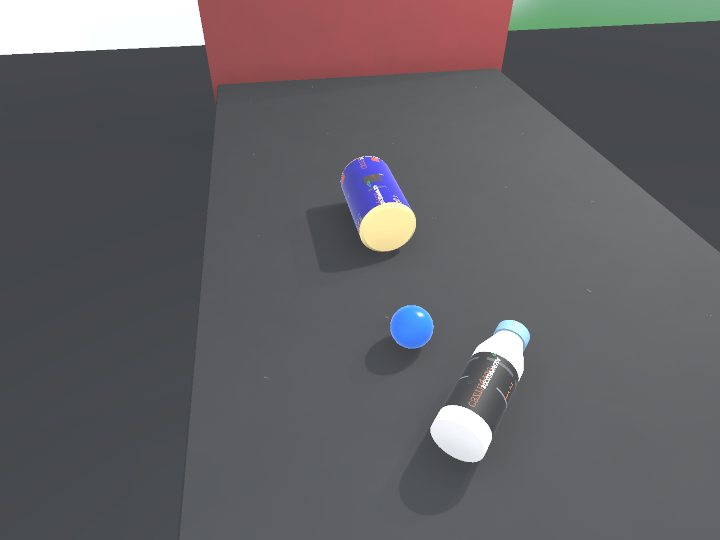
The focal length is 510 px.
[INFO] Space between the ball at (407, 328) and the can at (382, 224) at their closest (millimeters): 119 mm
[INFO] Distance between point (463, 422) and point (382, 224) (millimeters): 260 mm
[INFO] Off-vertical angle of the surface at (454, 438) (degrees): 0°
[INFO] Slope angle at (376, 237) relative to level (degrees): 90°
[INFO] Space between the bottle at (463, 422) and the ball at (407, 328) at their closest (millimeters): 42 mm
